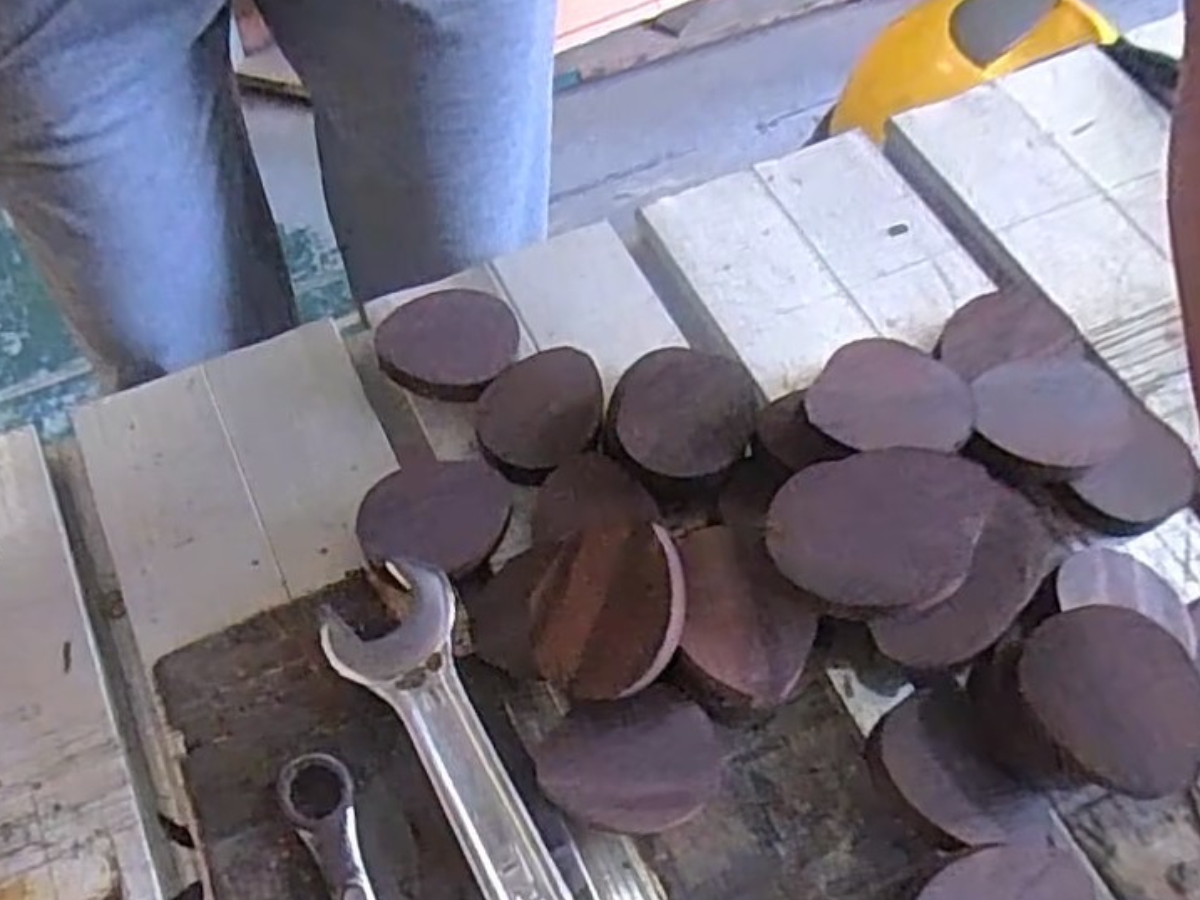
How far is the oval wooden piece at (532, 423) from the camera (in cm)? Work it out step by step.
Opposite edges: (483, 451), (599, 373)
Physical span ≈ 4.2 cm
Apparent span = √((599 − 483)² + (451 − 373)²) = 140 px
Focal length ≈ 960 px
Depth = focal length × physical span / apparent span = 960 × 4.2 / 140 = 28.8 cm
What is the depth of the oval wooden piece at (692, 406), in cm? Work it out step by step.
Opposite edges: (608, 409), (758, 409)
Physical span ≈ 4.3 cm
Apparent span = 758 − 608 = 150 px
Depth = focal length × physical span / apparent span = 960 × 4.3 / 150 = 27.5 cm
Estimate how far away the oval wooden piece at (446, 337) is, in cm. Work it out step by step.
Opposite edges: (372, 342), (520, 342)
Physical span ≈ 4.6 cm
Apparent span = 520 − 372 = 148 px
Depth = focal length × physical span / apparent span = 960 × 4.6 / 148 = 29.8 cm
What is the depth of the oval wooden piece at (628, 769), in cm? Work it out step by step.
Opposite edges: (534, 760), (724, 760)
Physical span ≈ 4.7 cm
Apparent span = 724 − 534 = 190 px
Depth = focal length × physical span / apparent span = 960 × 4.7 / 190 = 23.7 cm
